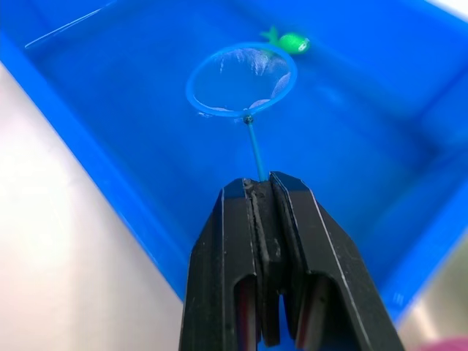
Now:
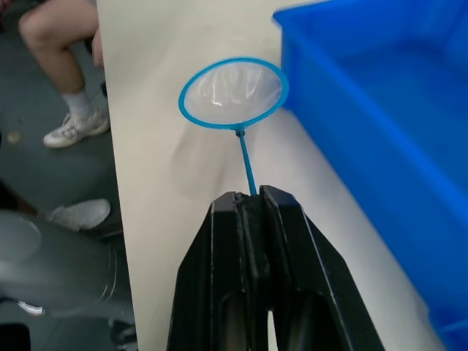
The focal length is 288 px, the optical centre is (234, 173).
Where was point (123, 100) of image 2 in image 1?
out of view
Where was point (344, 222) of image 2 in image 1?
[71, 223]
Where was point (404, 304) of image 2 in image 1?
[130, 294]
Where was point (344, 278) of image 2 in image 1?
on the gripper
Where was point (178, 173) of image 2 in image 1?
out of view
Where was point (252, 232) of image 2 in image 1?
on the gripper
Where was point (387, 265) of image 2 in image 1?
[115, 257]
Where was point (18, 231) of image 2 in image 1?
out of view
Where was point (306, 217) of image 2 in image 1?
on the gripper
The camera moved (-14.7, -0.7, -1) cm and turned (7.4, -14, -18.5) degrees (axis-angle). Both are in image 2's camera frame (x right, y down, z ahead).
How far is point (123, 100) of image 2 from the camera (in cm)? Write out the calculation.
Same point in image 1: out of view, so can't triangulate
Depth: about 30.5 cm
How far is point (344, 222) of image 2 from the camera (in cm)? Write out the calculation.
Same point in image 1: (71, 223)
Lens distortion: small
Without the rotation = (71, 223) rotated by (-7.4, 14, 18.5) degrees = (139, 215)
Parallax in x = 139 - 344 = -205 px
Pixels from centre = 139 - 234 = -95 px
Depth = (focal length * move right - pixels from centre * move ahead) / parallax = (288 * (-14.7) - (-95) * (-1)) / (-205) = (-4233.6 - 95) / (-205) = -4328.6 / (-205) = 21.1 cm
